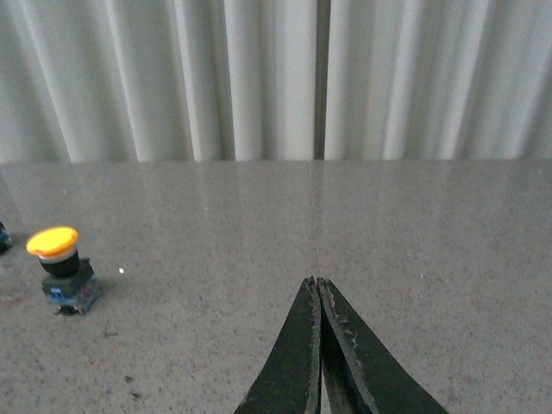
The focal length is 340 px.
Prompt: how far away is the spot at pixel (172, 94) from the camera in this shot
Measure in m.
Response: 0.678 m

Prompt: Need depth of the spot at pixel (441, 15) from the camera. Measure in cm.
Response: 58.3 cm

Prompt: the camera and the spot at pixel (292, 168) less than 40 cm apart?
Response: no

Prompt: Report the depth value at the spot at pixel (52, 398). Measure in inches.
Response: 9.8 in

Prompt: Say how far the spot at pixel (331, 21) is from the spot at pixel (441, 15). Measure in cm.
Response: 19.1 cm

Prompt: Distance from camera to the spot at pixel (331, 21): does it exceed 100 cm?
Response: no

